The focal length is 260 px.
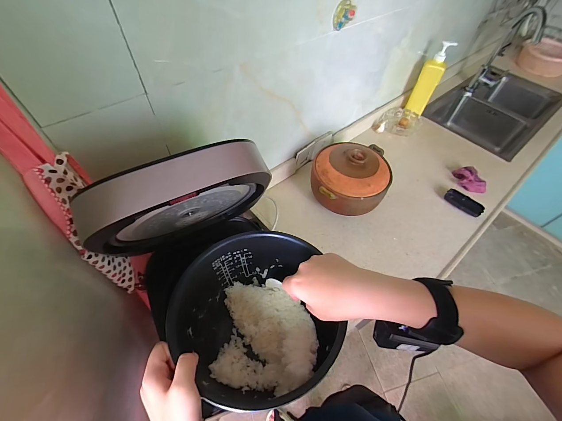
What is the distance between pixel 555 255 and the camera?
1.64 meters

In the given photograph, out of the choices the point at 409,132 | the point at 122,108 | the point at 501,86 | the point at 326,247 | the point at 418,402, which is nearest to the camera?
the point at 122,108

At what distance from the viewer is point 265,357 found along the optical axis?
42.3cm

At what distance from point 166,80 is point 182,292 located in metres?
0.34

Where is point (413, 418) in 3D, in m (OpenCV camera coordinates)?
(0.595, 0.931, 1.163)

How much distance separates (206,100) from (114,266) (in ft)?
1.12

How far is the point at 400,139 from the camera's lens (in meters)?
1.02

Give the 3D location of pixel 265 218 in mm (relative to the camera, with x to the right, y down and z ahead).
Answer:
(-45, 23, 771)

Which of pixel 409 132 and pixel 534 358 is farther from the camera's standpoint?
pixel 409 132

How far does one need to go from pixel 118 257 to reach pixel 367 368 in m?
1.27

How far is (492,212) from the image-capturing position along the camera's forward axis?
2.710ft

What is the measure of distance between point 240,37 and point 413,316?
1.682ft

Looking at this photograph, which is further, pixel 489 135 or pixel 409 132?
pixel 489 135

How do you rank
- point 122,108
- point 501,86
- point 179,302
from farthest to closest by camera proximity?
point 501,86 > point 122,108 > point 179,302

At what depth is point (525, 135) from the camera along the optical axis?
3.769 feet

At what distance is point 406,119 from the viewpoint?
3.469 feet

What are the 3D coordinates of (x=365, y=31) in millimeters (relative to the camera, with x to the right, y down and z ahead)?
(220, -466, 676)

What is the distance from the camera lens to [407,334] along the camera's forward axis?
290mm

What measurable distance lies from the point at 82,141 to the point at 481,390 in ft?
5.66

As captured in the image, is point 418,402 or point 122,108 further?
point 418,402

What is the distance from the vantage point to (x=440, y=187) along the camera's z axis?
86.2cm

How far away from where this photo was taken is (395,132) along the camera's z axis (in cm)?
101.9

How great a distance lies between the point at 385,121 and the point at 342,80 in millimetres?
348
